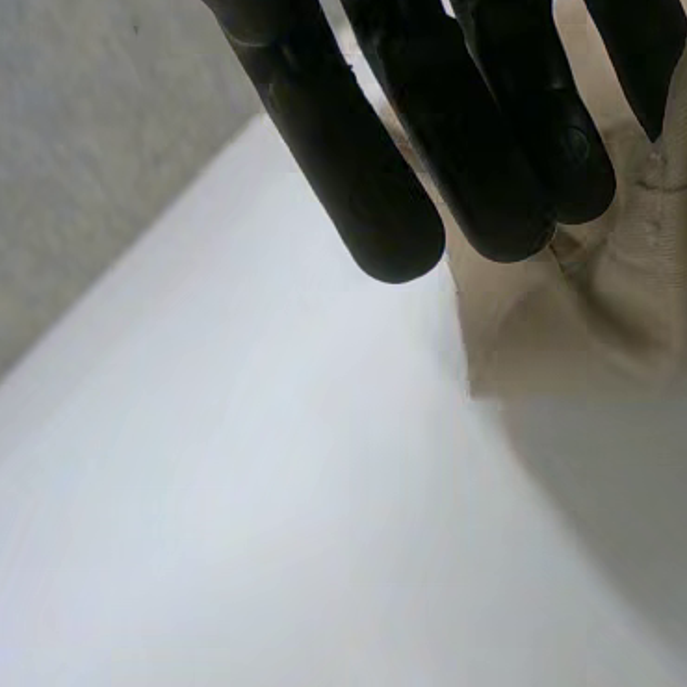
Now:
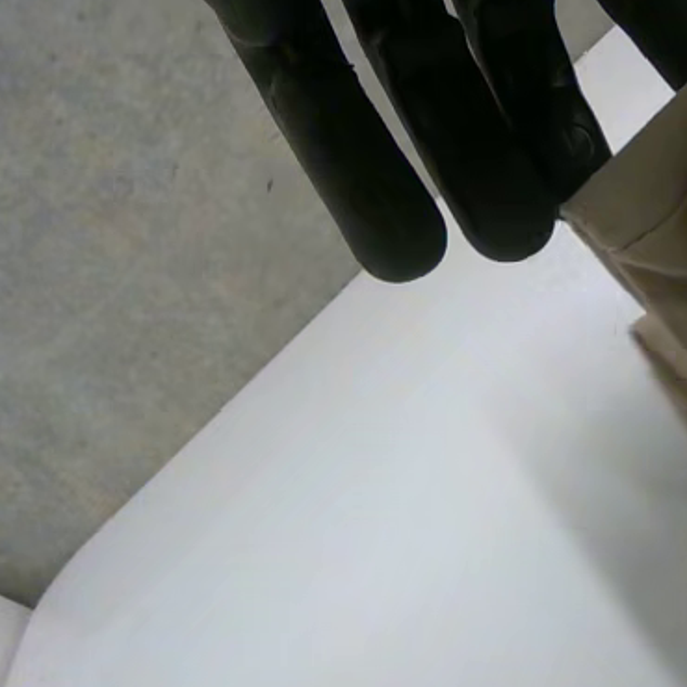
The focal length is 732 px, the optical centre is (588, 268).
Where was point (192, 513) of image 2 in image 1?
[80, 365]
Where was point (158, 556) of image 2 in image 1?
[47, 409]
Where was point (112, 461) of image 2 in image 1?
out of view
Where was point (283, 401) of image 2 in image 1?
[171, 252]
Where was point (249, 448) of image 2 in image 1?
[138, 298]
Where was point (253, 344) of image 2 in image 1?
[135, 203]
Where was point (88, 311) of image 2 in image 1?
out of view
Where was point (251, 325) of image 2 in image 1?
[131, 183]
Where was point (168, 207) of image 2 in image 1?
[17, 48]
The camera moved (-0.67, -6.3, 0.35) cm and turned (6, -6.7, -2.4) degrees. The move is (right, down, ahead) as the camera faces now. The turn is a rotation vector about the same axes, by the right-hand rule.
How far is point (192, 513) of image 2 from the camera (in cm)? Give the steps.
Same point in image 1: (80, 365)
Lens distortion: small
Corrected for the turn = (80, 365) rotated by (-6, 6.7, 2.4) degrees = (186, 416)
Disparity in y = 416 - 513 = -97 px
Pixels from centre = 416 - 268 = 148 px
Depth = (focal length * move down - pixels from centre * move ahead) / disparity = (732 * (-6.3) - 148 * 0.35) / (-97) = (-4611.6 - 51.8) / (-97) = -4663.4 / (-97) = 48.1 cm
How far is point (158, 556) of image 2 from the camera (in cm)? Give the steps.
Same point in image 1: (47, 409)
Lens distortion: too large to triangulate
Depth by eye ~ 46.2 cm
